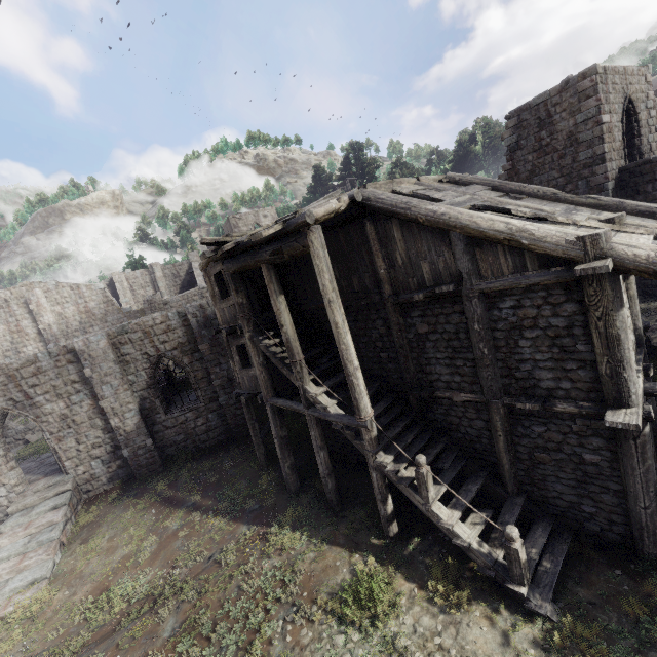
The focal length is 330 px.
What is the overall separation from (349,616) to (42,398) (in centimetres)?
1587

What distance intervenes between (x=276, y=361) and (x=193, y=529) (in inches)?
309

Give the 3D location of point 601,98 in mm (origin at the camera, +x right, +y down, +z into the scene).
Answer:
(12128, -10255, 14617)

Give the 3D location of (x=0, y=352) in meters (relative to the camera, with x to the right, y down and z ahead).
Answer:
(-30.20, 2.22, 30.25)

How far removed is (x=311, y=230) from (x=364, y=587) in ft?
28.4

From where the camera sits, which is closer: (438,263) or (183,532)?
(438,263)

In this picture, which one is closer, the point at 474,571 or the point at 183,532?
the point at 474,571

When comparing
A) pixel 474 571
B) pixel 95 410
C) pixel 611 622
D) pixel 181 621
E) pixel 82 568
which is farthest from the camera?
pixel 95 410

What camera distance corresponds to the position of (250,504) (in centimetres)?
1311

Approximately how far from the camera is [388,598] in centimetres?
775

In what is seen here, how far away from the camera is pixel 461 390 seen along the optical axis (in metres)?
8.89

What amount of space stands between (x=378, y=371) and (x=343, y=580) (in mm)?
5777

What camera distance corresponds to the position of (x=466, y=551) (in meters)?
7.58

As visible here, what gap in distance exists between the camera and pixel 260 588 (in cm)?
920

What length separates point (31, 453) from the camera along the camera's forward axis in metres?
20.5

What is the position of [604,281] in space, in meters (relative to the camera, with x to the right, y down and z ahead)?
(5.03, -0.85, 5.99)

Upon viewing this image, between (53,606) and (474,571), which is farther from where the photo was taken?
(53,606)

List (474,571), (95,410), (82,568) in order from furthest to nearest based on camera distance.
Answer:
(95,410)
(82,568)
(474,571)

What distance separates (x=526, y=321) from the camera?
7.25 metres

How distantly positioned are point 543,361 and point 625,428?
1795 mm

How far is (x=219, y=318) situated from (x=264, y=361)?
298 cm

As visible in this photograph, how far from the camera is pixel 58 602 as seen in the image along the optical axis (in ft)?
37.0

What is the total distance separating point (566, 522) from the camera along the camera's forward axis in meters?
8.12
